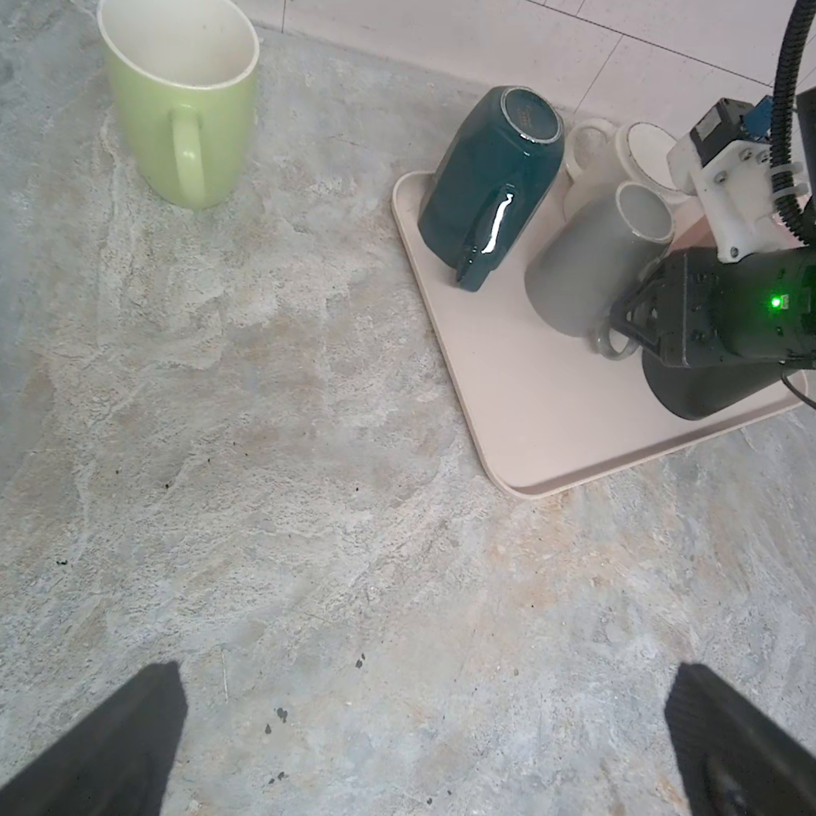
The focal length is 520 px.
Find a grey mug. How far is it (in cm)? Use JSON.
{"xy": [613, 240], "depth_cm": 35.4}
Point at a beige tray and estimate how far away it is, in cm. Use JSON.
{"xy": [567, 418], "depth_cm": 40.6}
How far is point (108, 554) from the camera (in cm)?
27.2
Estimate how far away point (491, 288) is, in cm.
42.9
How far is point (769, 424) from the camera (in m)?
0.487
